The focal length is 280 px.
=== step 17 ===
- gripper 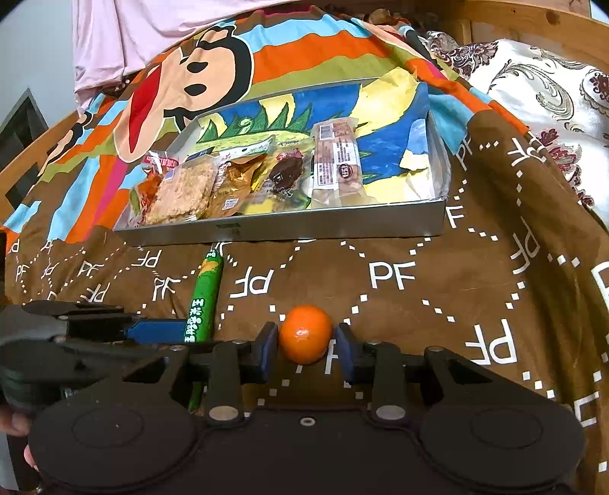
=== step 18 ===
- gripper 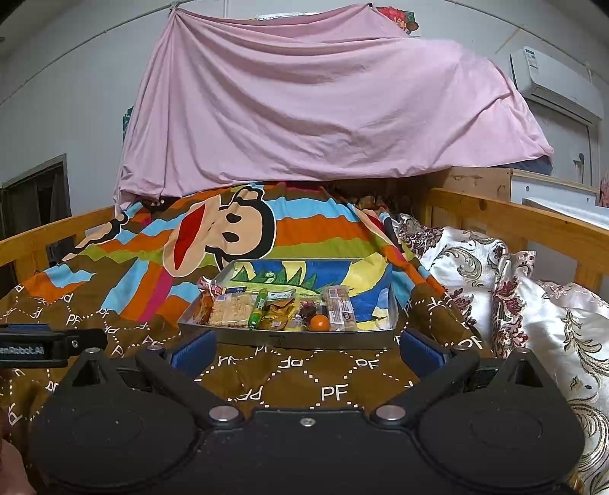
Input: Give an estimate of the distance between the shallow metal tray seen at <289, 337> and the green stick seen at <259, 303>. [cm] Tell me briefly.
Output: 11 centimeters
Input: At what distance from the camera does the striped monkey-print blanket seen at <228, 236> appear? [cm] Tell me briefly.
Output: Maybe 73 centimeters.
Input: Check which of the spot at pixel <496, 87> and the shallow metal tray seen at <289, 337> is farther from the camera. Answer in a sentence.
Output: The spot at pixel <496, 87> is farther.
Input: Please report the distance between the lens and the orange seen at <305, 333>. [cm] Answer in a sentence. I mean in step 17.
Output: I'd estimate 13 centimeters.
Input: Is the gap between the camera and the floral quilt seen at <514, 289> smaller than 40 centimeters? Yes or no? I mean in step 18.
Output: Yes
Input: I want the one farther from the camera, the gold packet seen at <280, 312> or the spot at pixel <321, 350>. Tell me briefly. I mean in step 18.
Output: The gold packet seen at <280, 312>, I'd say.
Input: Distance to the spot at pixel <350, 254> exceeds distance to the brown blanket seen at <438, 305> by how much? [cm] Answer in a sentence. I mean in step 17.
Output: The gap is 5 centimeters.
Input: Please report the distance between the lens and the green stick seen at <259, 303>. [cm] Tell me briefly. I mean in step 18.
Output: 49 centimeters.
